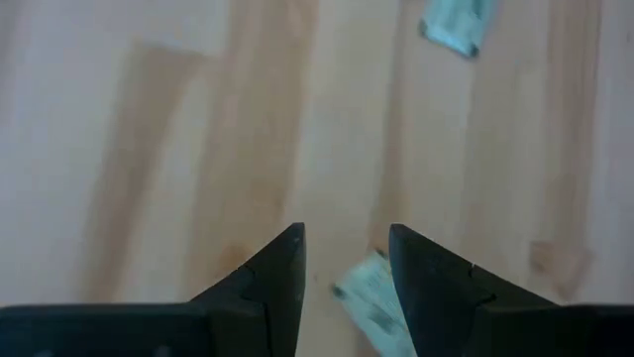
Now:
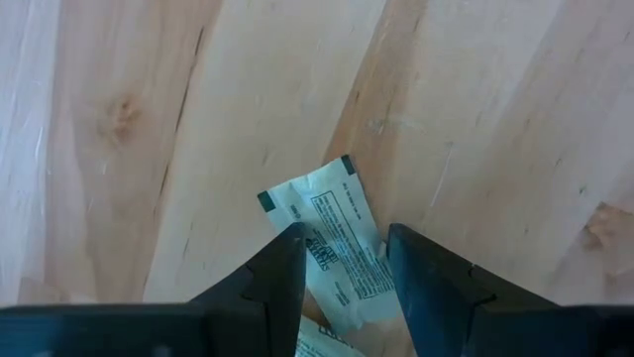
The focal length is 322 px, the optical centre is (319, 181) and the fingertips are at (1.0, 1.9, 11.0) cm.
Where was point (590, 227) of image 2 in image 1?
[533, 257]
